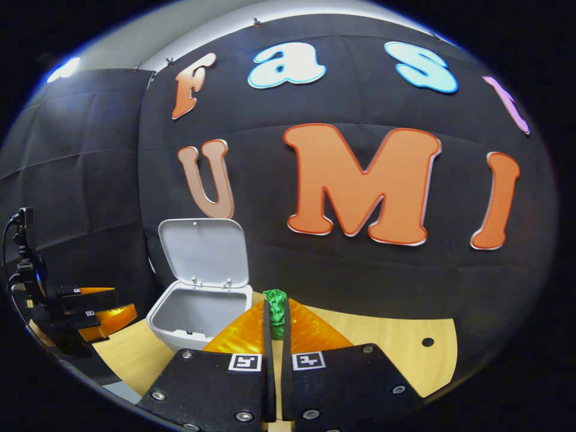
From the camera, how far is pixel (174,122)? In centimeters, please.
roughly 57.6 centimeters
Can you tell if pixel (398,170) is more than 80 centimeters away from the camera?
nope
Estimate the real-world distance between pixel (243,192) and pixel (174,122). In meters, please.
roughly 0.453 meters
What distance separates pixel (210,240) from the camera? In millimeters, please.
roughly 383 millimeters
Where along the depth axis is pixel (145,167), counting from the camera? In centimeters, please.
roughly 71.8 centimeters
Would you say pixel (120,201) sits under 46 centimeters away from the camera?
nope
